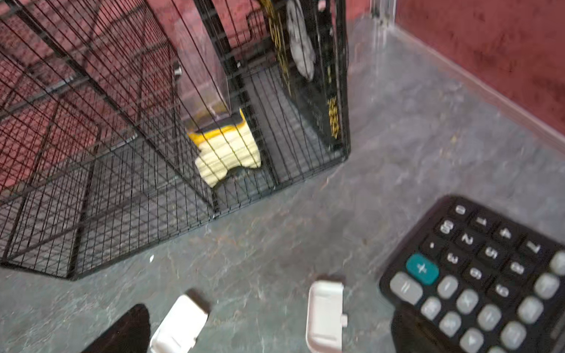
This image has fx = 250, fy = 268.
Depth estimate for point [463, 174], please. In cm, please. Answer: Approximately 27.3 centimetres.
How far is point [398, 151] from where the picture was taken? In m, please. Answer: Its depth is about 0.306 metres.
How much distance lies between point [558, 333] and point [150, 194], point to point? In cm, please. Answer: Roughly 42.9 centimetres.
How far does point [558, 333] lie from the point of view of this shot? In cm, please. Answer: Roughly 17.4 centimetres.
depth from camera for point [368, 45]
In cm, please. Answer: It's roughly 42.7 centimetres from the lens.
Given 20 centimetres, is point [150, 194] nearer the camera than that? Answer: no
